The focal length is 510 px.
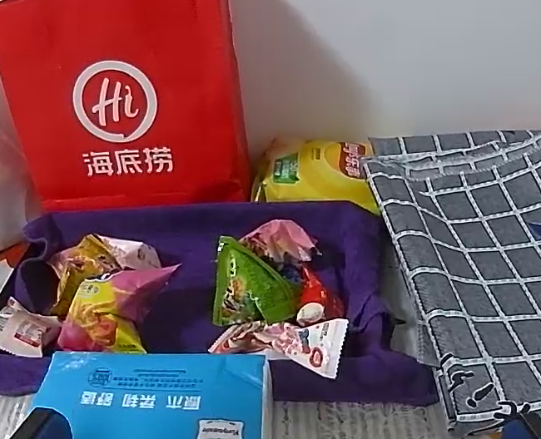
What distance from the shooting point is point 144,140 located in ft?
1.577

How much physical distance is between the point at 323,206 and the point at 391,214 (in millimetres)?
85

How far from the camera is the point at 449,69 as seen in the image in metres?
0.550

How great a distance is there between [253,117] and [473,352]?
37.0cm

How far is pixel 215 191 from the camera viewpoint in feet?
1.669

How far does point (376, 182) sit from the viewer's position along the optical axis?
1.558 feet

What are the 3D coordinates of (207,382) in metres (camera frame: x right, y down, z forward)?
(-0.039, 0.099, 0.301)

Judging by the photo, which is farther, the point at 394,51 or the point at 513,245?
the point at 394,51

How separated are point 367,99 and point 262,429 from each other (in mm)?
411

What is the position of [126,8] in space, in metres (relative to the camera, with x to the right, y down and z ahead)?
(-0.123, -0.183, 0.403)

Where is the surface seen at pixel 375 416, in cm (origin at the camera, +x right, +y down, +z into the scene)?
(7.4, 13.9, 33.8)

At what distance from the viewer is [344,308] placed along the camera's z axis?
401 millimetres

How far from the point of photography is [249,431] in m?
0.273

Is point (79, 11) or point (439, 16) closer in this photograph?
point (79, 11)

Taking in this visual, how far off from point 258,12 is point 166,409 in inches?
16.12

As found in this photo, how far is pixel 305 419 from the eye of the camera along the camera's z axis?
0.342m

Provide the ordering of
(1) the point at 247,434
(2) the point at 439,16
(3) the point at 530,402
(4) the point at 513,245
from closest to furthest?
(1) the point at 247,434 < (3) the point at 530,402 < (4) the point at 513,245 < (2) the point at 439,16

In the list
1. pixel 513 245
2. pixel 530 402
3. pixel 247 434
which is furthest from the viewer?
pixel 513 245

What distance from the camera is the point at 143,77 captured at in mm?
443

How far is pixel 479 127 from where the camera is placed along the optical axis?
23.22 inches

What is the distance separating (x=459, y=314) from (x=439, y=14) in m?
0.340

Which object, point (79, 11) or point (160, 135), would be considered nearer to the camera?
point (79, 11)

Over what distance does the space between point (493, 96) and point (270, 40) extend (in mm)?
273
